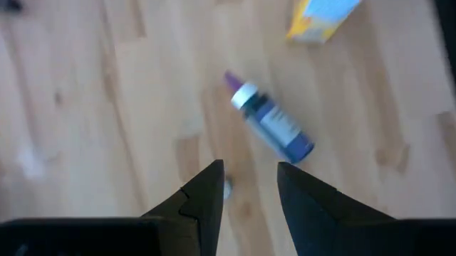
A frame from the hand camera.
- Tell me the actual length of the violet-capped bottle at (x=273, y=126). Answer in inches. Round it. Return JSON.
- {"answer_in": 5}
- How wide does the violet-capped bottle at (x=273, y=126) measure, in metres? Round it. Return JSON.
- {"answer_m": 0.03}
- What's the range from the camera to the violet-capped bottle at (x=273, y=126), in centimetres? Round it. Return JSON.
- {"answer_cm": 23}
